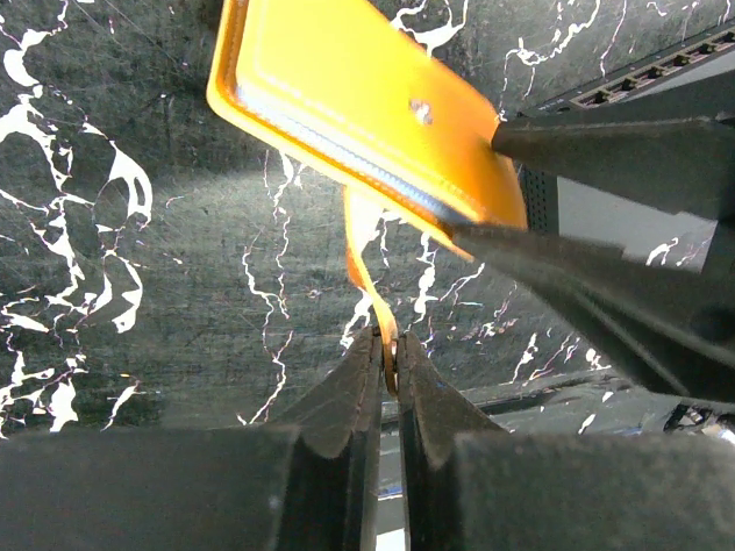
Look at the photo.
Measure the straight-line distance from point (734, 37) to the holder at pixel (361, 107).

8.2in

How far is the holder at pixel (361, 107) from me, looking through this camera?

4.7in

Could you estimate how far point (455, 402) is from the camera?

3.5in

Is point (734, 37) in excess of 20in from the lens? Answer yes or no.

no

